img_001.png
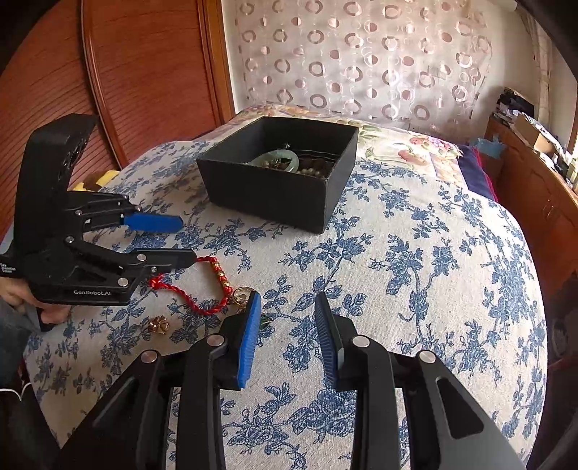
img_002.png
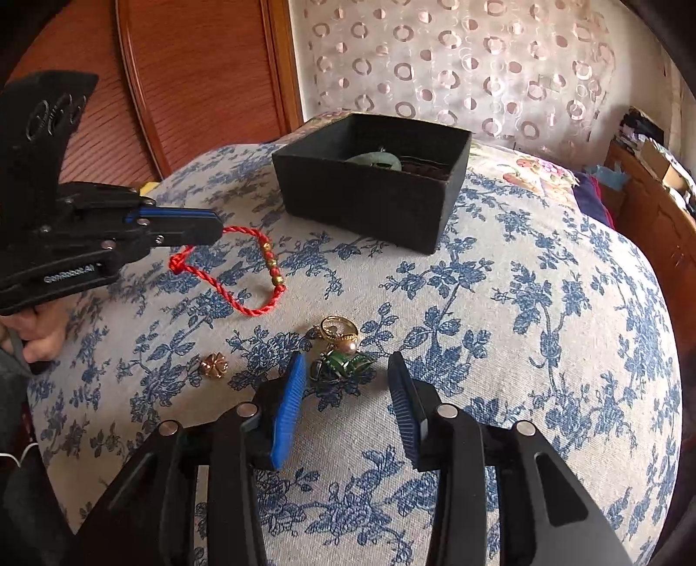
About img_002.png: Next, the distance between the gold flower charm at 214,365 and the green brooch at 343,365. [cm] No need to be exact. Best guess: 7 cm.
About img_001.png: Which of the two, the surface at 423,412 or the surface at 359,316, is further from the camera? The surface at 359,316 sits farther back.
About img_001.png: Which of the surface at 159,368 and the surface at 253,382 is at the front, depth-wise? The surface at 159,368, it seems.
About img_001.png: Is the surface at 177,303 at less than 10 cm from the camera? No
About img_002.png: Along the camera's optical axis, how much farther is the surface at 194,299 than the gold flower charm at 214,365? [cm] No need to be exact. Around 4 cm, I think.
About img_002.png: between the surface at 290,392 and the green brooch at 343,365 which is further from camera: That's the green brooch at 343,365.
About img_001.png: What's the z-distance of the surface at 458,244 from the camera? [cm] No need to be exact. About 17 cm from the camera.
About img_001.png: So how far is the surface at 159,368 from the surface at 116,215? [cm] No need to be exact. I get 16 cm.
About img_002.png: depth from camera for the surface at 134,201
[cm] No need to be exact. It's 12 cm away.
